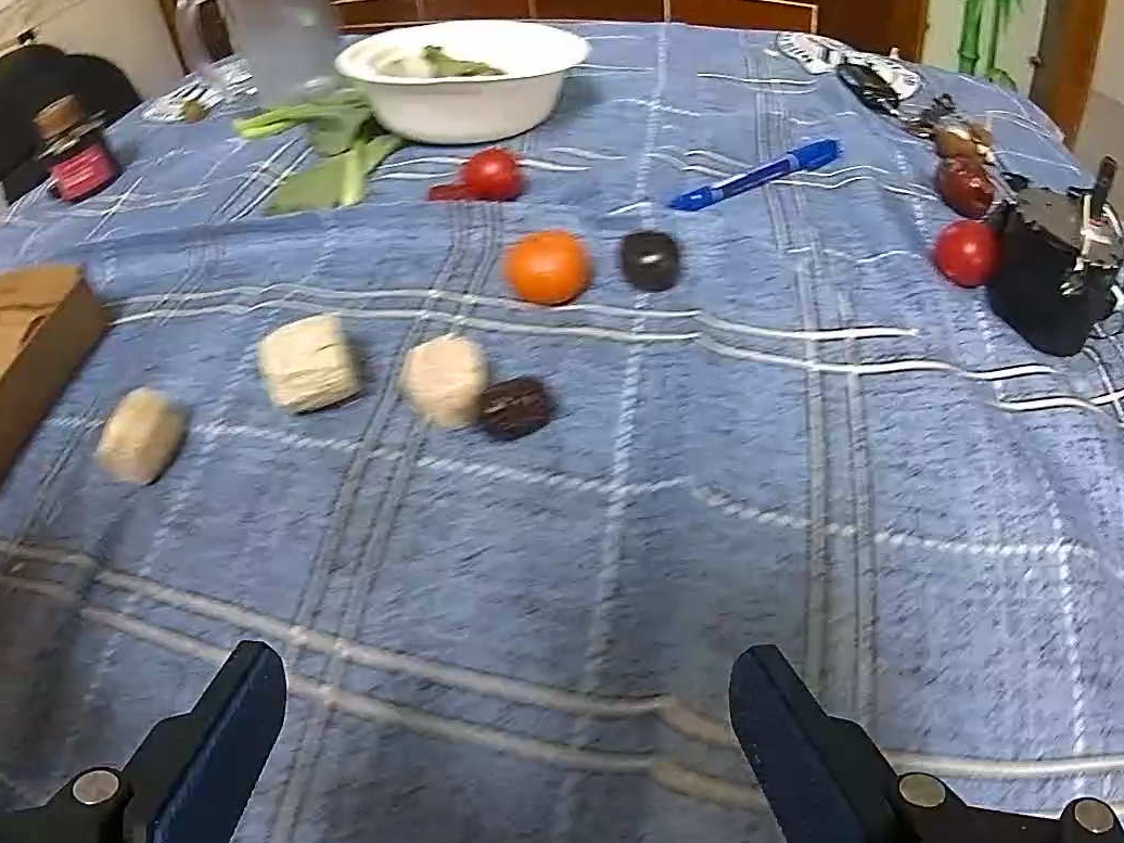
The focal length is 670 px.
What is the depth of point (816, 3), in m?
0.640
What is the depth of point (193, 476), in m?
0.234
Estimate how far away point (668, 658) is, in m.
0.170
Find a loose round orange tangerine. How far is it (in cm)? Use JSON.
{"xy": [546, 266], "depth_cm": 25.4}
